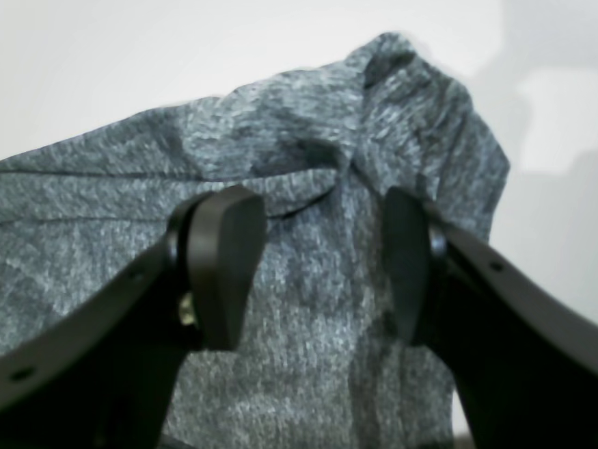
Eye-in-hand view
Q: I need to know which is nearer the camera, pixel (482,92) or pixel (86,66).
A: Comparing pixel (482,92) with pixel (86,66), the nearer to the camera is pixel (482,92).
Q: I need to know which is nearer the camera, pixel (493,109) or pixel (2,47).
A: Comparing pixel (493,109) with pixel (2,47), the nearer to the camera is pixel (493,109).
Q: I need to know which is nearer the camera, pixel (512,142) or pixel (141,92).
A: Comparing pixel (512,142) with pixel (141,92), the nearer to the camera is pixel (512,142).
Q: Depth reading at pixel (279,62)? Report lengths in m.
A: Pixel (279,62) appears at a camera distance of 0.133 meters.
